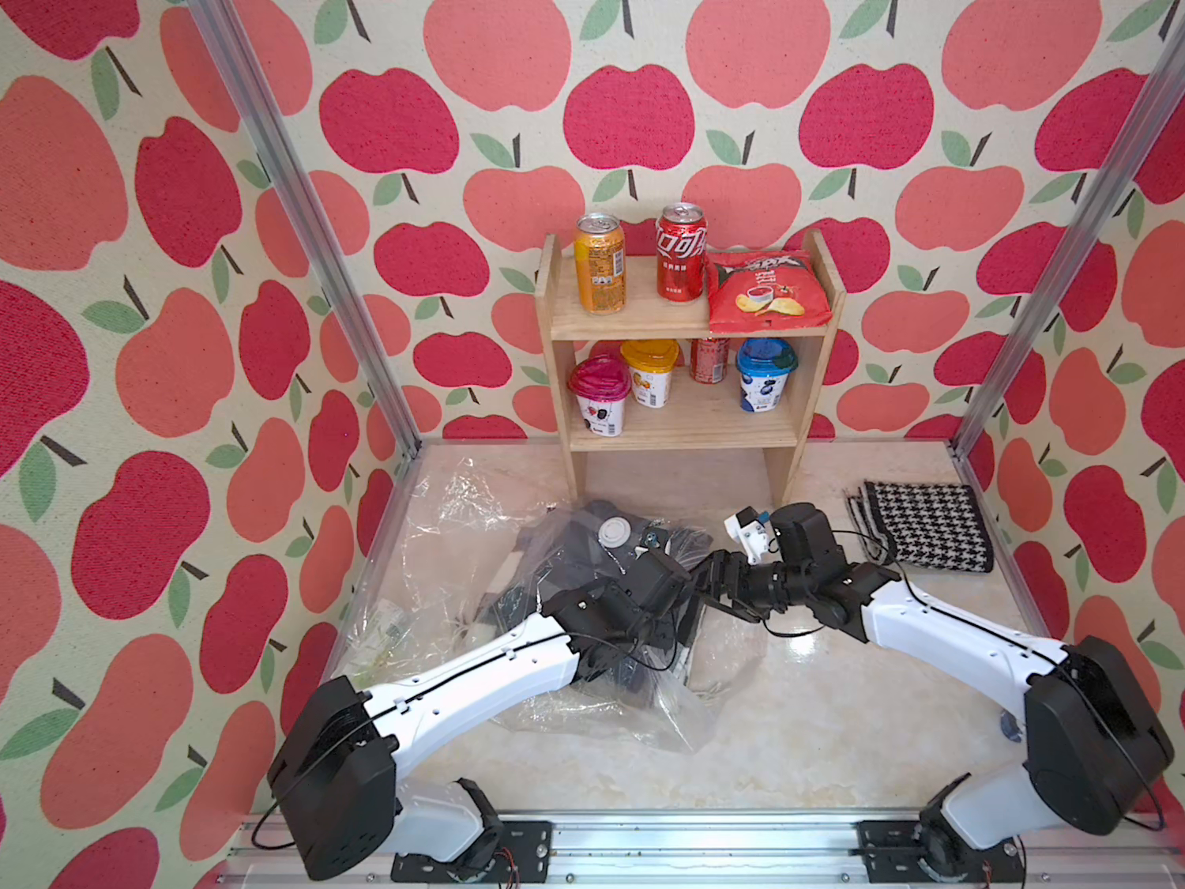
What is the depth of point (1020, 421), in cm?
108.7
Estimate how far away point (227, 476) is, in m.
0.736
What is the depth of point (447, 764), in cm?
83.0
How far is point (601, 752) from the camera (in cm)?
83.8
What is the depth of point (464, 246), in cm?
94.9
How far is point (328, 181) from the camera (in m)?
0.864
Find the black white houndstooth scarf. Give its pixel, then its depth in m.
(944, 525), 1.042 m
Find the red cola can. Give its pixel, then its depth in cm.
(682, 229), 73.2 cm
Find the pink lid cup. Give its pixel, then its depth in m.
(600, 383), 0.874 m
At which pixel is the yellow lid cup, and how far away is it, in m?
(650, 363), 0.920 m
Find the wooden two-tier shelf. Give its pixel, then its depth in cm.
(707, 415), 98.6 cm
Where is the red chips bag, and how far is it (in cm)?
(749, 291), 76.3 cm
